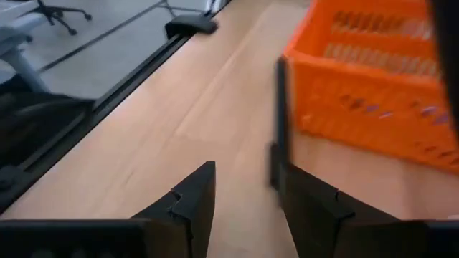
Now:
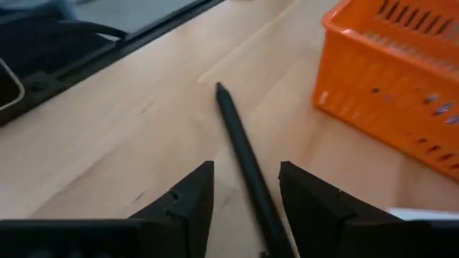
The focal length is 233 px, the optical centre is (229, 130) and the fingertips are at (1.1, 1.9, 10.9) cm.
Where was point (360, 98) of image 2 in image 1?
[340, 115]
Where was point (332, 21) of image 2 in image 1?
[295, 50]
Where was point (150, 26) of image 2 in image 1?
[120, 84]
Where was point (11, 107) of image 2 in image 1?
out of view
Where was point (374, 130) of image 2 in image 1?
[364, 143]
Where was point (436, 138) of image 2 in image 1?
[429, 139]
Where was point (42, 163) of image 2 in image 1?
out of view
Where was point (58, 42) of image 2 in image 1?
[23, 130]
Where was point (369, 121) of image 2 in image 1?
[357, 135]
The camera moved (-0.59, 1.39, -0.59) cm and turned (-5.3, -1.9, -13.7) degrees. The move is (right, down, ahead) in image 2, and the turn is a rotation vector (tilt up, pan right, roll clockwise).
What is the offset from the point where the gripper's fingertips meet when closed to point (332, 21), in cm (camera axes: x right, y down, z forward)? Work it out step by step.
Same point in image 1: (295, 50)
Lens distortion: small
With the camera's turn undone = (295, 50) rotated by (5.3, 1.9, 13.7) degrees = (326, 44)
Shift in y = 44 - 21 = 23 px
Pixels from centre = 44 - 130 = -86 px
Depth = (focal length * move down - pixels from centre * move ahead) / shift = (233 * 1.39 - (-86) * (-0.59)) / 23 = (323.87 - 50.74) / 23 = 273.13 / 23 = 11.9 cm
Right of the camera = (x - centre x) * depth / focal length = (332 - 229) * 11.9 / 233 = 5.3 cm
Down from the camera = (y - centre y) * depth / focal length = (21 - 130) * 11.9 / 233 = -5.6 cm
Offset = (right, down, depth) - fingertips = (5.3, -5.6, 11.9) - (1.1, 1.9, 10.9) = (4.2, -7.5, 1.0) cm
Between the fingers? no
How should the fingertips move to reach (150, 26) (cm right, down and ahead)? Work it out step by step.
Same point in image 1: (120, 84)
Lens distortion: small, but the shift is too small to rely on once the turn is undone
Depth by eye ≈ 19.8 cm
Right of the camera = (x - centre x) * depth / focal length = (150 - 229) * 19.8 / 233 = -6.7 cm
Down from the camera = (y - centre y) * depth / focal length = (26 - 130) * 19.8 / 233 = -8.8 cm
Offset = (right, down, depth) - fingertips = (-6.7, -8.8, 19.8) - (1.1, 1.9, 10.9) = (-7.8, -10.7, 8.9) cm
Between the fingers? no
